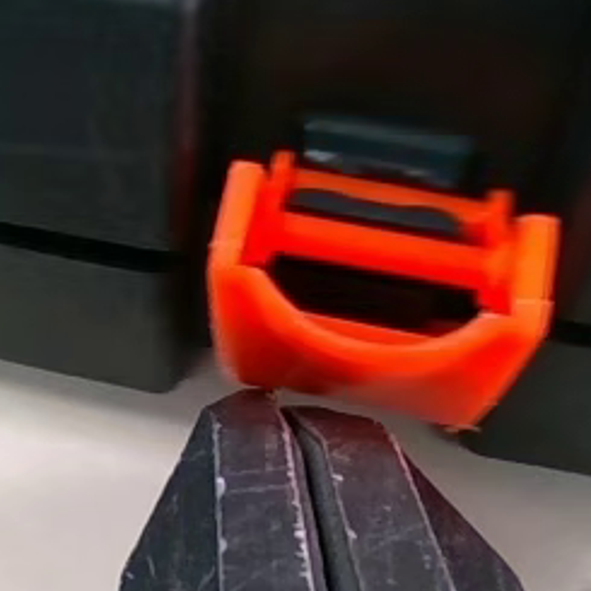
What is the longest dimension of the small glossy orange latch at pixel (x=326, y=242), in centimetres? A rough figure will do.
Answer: 3 cm
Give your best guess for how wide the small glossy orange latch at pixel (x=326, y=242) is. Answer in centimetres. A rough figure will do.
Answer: 2 cm
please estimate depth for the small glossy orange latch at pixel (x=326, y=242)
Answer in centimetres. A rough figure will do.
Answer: 8 cm
